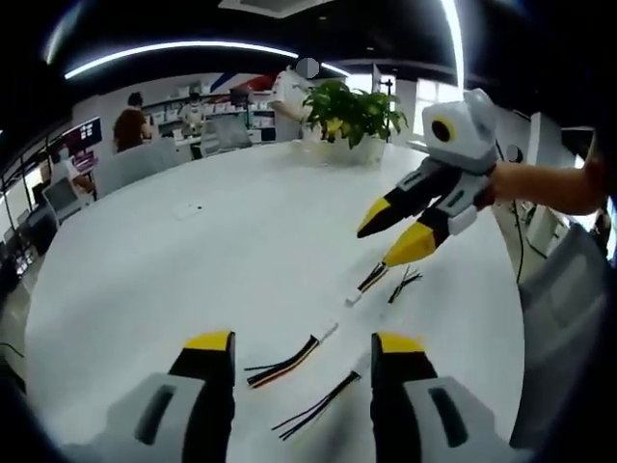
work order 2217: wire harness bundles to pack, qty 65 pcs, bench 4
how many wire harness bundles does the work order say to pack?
65 pcs
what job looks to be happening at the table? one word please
sorting
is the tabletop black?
no, the tabletop is white.
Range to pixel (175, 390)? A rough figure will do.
The depth is 2 inches.
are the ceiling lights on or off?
switched on
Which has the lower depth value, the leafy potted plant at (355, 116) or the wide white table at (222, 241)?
The wide white table is closer to the camera.
